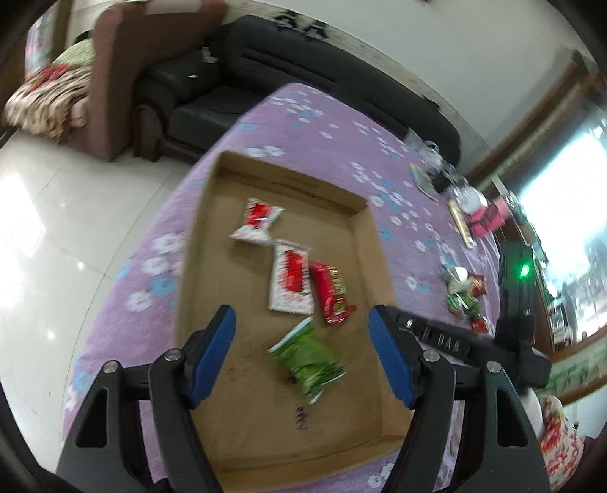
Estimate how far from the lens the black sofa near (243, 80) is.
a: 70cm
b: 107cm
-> b
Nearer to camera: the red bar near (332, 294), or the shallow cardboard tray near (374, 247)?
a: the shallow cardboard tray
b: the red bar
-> b
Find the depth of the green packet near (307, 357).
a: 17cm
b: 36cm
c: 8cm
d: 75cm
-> a
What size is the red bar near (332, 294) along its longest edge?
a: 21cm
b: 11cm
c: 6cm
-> c
